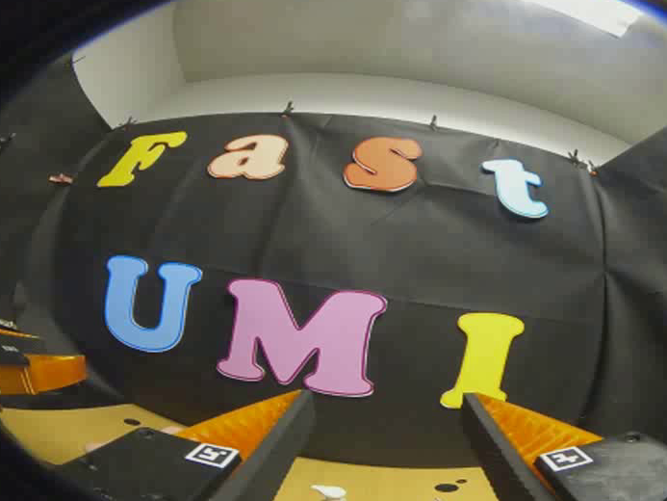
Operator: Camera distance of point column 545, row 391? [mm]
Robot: 479 mm
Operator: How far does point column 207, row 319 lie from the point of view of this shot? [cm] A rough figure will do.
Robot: 65 cm
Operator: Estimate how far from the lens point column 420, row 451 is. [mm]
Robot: 494 mm
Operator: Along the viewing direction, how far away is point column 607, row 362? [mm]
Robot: 441 mm
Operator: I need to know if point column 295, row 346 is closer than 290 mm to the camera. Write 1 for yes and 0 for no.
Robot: 0
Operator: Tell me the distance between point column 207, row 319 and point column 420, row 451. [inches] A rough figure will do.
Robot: 25 in
